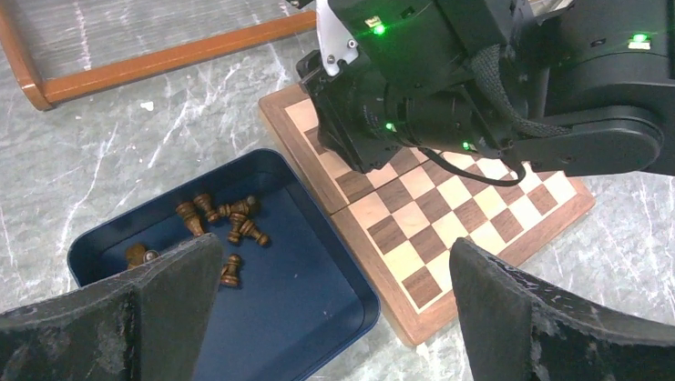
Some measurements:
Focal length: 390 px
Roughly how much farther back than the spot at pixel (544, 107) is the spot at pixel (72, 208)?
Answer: 175 millimetres behind.
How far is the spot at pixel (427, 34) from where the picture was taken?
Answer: The camera is 172 millimetres from the spot at pixel (427, 34).
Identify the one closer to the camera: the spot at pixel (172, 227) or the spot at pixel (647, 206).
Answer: It's the spot at pixel (172, 227).
